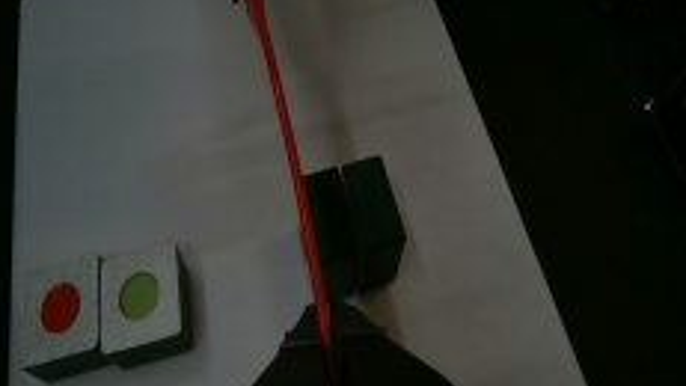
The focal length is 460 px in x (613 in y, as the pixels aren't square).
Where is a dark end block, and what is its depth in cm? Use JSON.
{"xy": [381, 233], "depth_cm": 20.7}
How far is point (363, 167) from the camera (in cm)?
21.8
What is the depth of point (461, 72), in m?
0.277
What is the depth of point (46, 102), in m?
0.276
